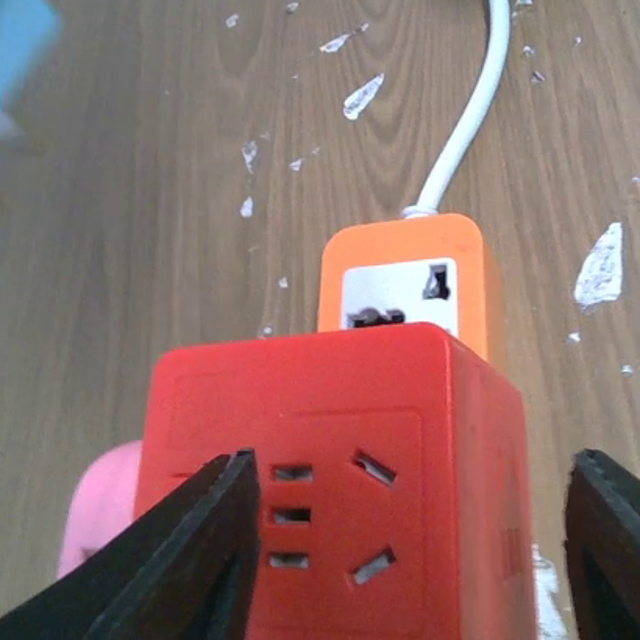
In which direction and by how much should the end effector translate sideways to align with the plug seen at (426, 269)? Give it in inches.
right: 0.2
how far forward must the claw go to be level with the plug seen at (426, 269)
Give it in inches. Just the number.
3.3
